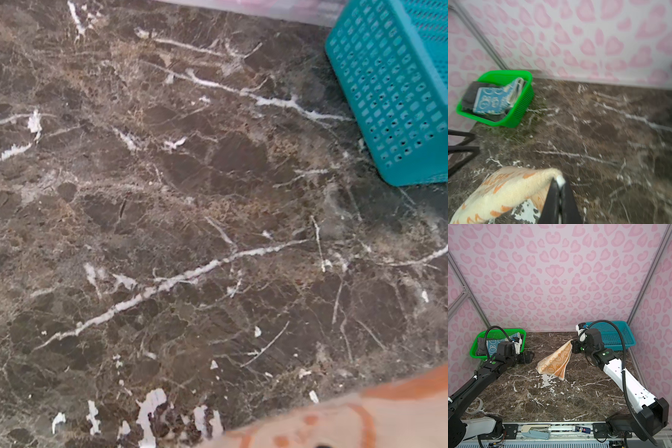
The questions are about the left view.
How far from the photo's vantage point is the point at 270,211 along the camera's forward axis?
426 millimetres

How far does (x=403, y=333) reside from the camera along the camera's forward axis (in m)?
0.457

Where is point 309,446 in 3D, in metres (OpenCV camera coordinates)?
(0.028, 0.075, 0.159)

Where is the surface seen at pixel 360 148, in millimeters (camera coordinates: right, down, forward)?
(146, -81, 539)

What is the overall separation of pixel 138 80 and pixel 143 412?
0.928ft

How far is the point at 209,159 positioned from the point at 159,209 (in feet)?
0.271

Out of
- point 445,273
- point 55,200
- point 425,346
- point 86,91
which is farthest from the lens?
point 445,273

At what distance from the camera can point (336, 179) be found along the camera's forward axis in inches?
19.48

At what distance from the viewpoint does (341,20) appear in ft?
1.769

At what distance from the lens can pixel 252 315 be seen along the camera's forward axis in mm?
368

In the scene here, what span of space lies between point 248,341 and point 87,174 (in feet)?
0.619

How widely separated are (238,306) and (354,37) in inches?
13.14

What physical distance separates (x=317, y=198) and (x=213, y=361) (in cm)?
21.1

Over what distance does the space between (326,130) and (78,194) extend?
0.312 metres

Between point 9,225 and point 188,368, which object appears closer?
point 9,225

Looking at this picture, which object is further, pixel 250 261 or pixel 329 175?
pixel 329 175

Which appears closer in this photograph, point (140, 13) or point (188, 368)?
point (188, 368)

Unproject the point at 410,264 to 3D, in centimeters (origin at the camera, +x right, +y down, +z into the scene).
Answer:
(18.5, 4.1, 50.4)

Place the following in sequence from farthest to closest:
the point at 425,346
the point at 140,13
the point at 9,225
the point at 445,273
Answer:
the point at 445,273
the point at 425,346
the point at 140,13
the point at 9,225

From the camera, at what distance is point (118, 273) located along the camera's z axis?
312 mm

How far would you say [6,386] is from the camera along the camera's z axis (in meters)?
0.238

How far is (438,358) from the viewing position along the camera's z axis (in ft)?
1.545

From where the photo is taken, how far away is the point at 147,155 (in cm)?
37.1
